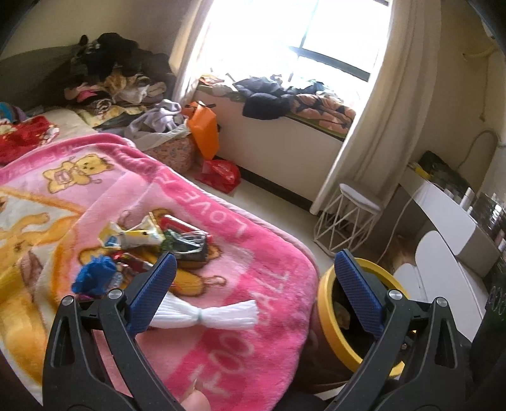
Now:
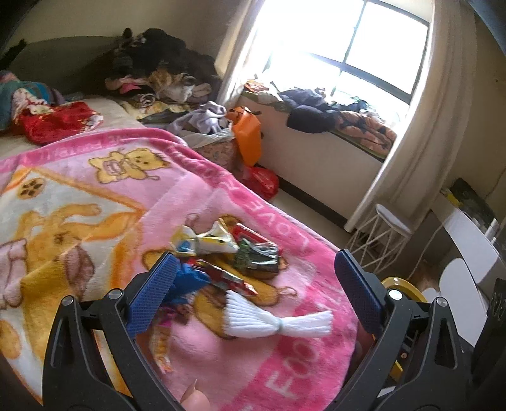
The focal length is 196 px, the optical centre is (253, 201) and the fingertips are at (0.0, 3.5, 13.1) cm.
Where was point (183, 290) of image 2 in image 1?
[98, 279]
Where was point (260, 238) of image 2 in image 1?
[188, 228]
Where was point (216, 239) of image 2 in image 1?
[140, 232]
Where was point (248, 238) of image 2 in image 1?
[173, 229]
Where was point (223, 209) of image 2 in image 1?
[154, 203]
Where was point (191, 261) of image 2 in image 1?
[119, 255]
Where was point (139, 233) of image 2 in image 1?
[75, 233]
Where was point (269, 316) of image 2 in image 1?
[186, 306]
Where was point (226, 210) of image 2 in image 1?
[157, 203]
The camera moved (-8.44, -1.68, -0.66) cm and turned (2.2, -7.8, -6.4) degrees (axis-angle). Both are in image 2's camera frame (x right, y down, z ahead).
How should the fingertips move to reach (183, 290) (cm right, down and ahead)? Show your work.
Match in image 1: (98, 279)
Lens distortion: too large to triangulate
Depth by eye ≈ 17.5 cm
Right of the camera ≈ -7.1 cm
Down from the camera ≈ 9.0 cm
Offset = (right, down, depth) - fingertips = (-7.1, 9.0, 17.5) - (0.0, 3.5, 13.1) = (-7.1, 5.5, 4.4) cm
Between the fingers? no
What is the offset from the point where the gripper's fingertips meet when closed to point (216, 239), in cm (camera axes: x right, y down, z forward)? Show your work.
Match in image 1: (140, 232)
Lens distortion: too large to triangulate
Depth by eye ≈ 28.5 cm
Right of the camera ≈ -5.5 cm
Down from the camera ≈ 5.7 cm
Offset = (right, down, depth) - fingertips = (-5.5, 5.7, 28.5) - (0.0, 3.5, 13.1) = (-5.5, 2.2, 15.4) cm
Between the fingers? no
